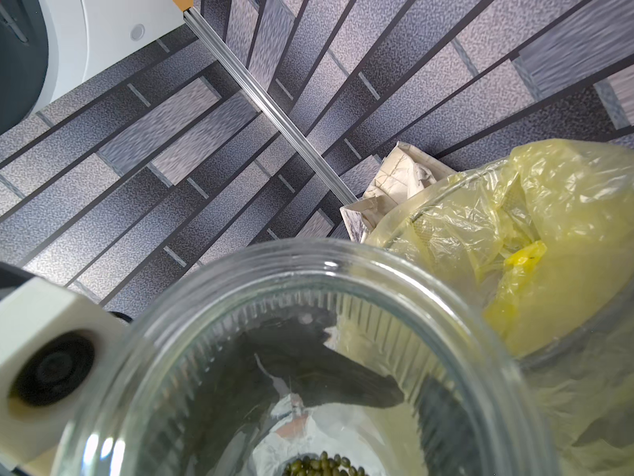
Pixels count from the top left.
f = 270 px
Q1. What is the distance between the camera and pixel x=91, y=231?
[A] 630 millimeters
[B] 323 millimeters
[C] 1226 millimeters
[D] 2387 millimeters
A1. [A]

Q2. Camera-to-pixel x=420, y=423 range?
[A] 93 millimeters
[B] 45 millimeters
[C] 22 millimeters
[D] 11 millimeters
A2. [A]

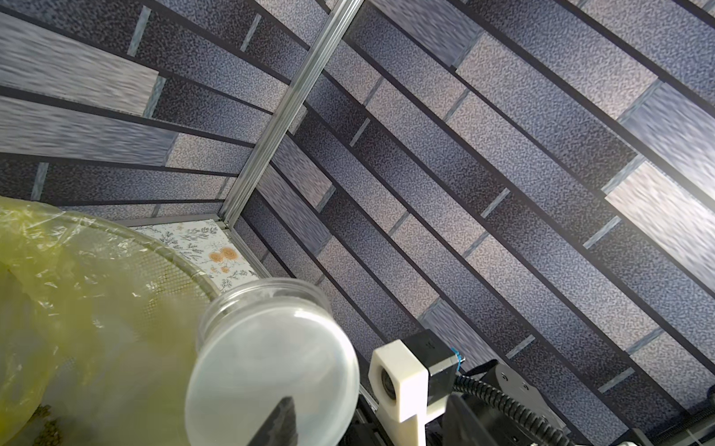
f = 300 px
Q3. What is the distance between the camera and pixel x=624, y=85?
[A] 505 millimeters
[B] 313 millimeters
A3. [A]

Q4. Camera-to-pixel x=84, y=319 range?
[A] 441 millimeters
[B] 154 millimeters
[C] 260 millimeters
A4. [C]

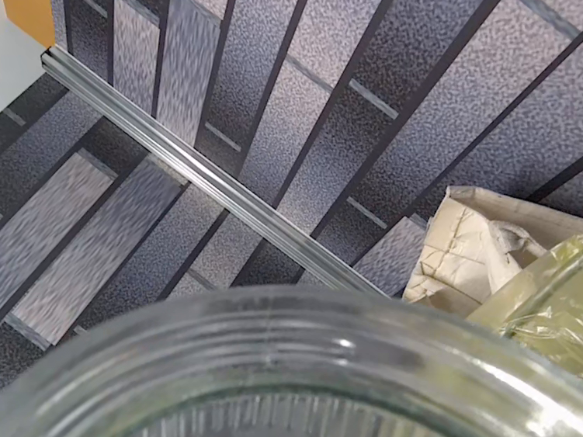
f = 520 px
Q5. What is the distance between the camera and pixel x=502, y=65?
[A] 2737 millimeters
[B] 274 millimeters
[C] 590 millimeters
[D] 1271 millimeters
A5. [C]

Q6. Camera-to-pixel x=5, y=364 range?
[A] 714 millimeters
[B] 1327 millimeters
A6. [A]

